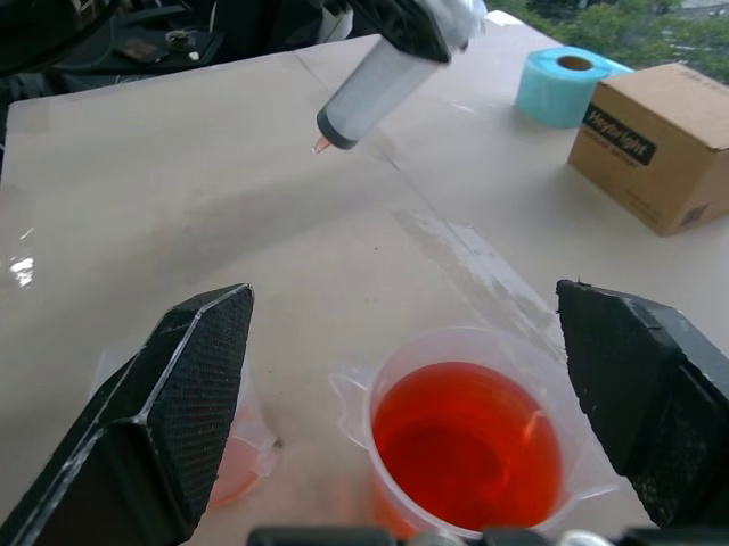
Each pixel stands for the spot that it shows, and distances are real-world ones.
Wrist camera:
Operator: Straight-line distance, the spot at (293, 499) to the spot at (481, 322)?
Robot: 18.0 centimetres
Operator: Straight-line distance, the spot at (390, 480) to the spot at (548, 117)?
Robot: 47.3 centimetres
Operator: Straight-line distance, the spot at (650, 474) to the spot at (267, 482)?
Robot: 23.6 centimetres
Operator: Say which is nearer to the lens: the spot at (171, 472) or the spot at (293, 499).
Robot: the spot at (171, 472)
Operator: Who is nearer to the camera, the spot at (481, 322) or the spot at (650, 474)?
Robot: the spot at (650, 474)
